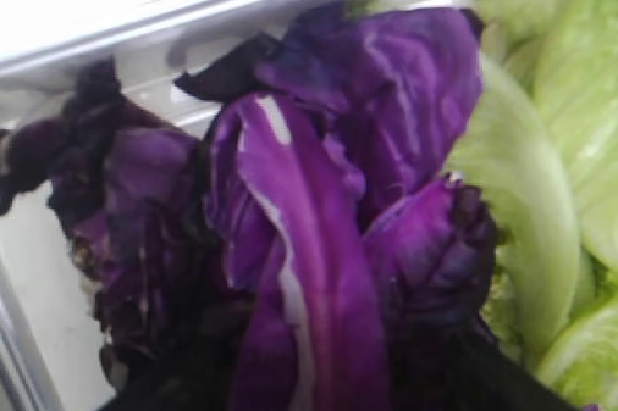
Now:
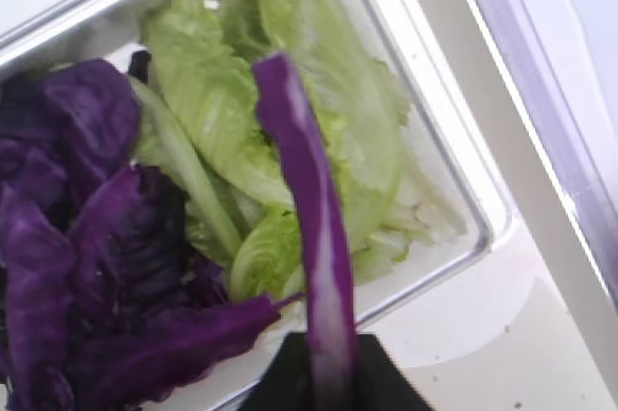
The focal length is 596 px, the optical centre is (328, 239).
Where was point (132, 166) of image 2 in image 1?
[452, 180]
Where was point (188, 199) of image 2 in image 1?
[508, 241]
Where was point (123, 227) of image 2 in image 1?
[418, 269]
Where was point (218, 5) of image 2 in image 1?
out of view
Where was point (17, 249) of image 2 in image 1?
[266, 268]
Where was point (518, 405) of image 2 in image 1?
out of view
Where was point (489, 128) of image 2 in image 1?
out of view
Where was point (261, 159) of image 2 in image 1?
out of view
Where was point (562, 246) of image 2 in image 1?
out of view
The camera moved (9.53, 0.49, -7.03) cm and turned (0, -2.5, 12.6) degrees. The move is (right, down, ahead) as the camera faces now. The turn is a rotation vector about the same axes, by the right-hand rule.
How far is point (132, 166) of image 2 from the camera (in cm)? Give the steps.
In image 1: (452, 180)
Lens distortion: small
Without the rotation = (452, 180) rotated by (0, 2.5, -12.6) degrees = (463, 151)
Shift in x = 463 - 132 = 331 px
Pixels from centre = 463 - 328 = 135 px
Depth = (focal length * move right - pixels from centre * move ahead) / shift = (596 * 9.53 - 135 * (-7.03)) / 331 = (5679.88 - (-949.05)) / 331 = 6628.93 / 331 = 20.0 cm
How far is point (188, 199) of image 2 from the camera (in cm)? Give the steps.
In image 1: (508, 241)
Lens distortion: small
Without the rotation = (508, 241) rotated by (0, 2.5, -12.6) degrees = (533, 198)
Shift in x = 533 - 188 = 345 px
Pixels from centre = 533 - 328 = 205 px
Depth = (focal length * move right - pixels from centre * move ahead) / shift = (596 * 9.53 - 205 * (-7.03)) / 345 = (5679.88 - (-1441.15)) / 345 = 7121.03 / 345 = 20.6 cm
